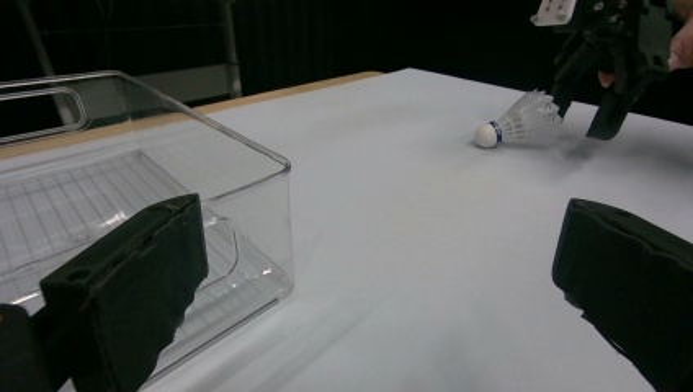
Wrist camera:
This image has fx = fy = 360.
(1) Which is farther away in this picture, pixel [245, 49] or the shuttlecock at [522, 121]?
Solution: Pixel [245, 49].
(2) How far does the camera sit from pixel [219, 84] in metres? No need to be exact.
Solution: 1.58 m.
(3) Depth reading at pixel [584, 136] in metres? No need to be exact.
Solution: 0.43 m.
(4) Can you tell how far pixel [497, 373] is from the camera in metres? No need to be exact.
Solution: 0.16 m.
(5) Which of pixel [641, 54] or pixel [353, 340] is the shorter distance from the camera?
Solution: Pixel [353, 340].
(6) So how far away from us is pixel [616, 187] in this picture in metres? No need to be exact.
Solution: 0.32 m.
